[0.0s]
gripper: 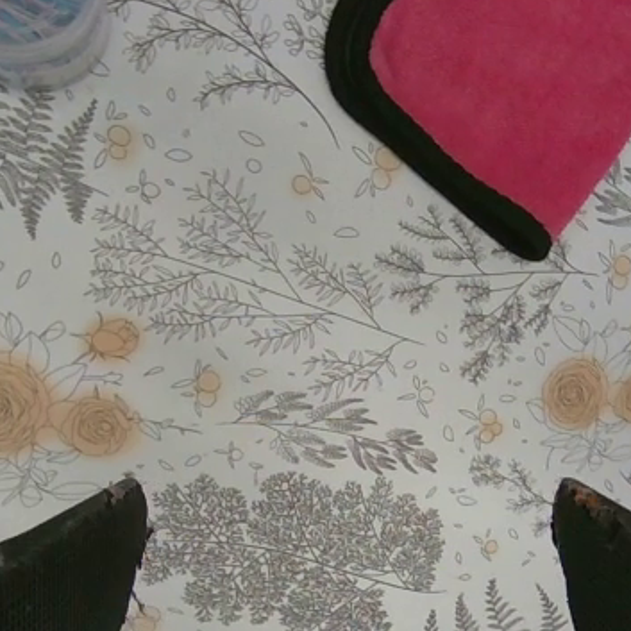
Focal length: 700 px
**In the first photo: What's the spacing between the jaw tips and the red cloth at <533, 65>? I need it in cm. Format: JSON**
{"result_cm": 26.3}

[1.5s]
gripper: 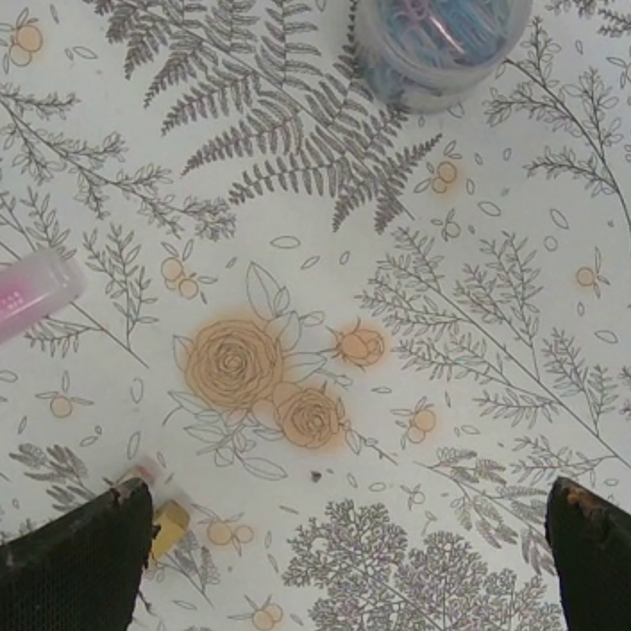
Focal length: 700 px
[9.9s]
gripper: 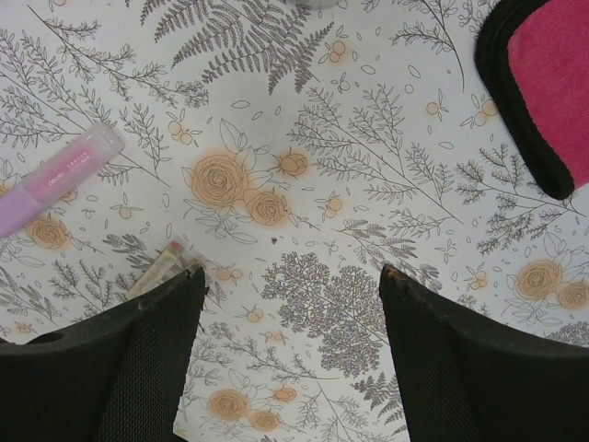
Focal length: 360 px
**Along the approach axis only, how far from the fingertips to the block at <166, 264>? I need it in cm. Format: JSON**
{"result_cm": 6.9}

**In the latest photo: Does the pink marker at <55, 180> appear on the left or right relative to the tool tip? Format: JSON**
{"result": "left"}

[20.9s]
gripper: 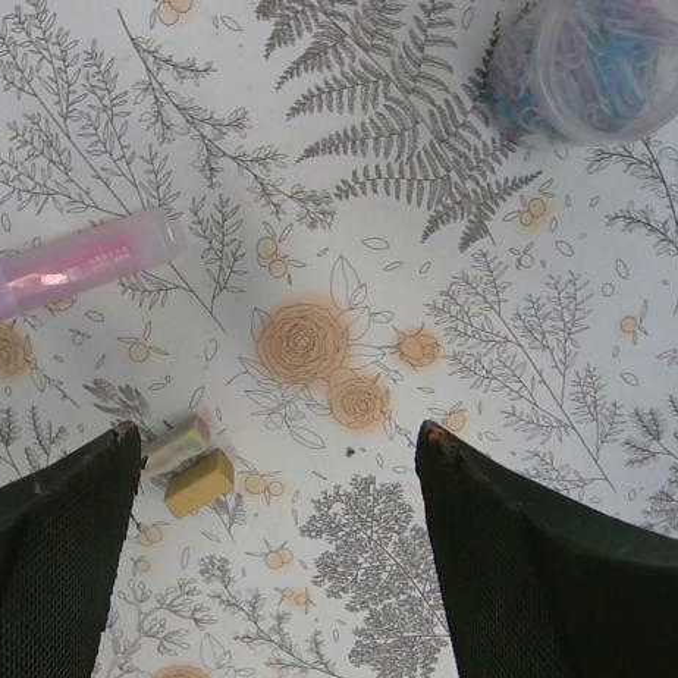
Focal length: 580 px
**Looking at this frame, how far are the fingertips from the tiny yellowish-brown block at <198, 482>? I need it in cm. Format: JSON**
{"result_cm": 13.3}

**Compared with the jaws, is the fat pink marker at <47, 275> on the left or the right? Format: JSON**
{"result": "left"}

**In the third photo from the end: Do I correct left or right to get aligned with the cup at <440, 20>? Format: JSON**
{"result": "right"}

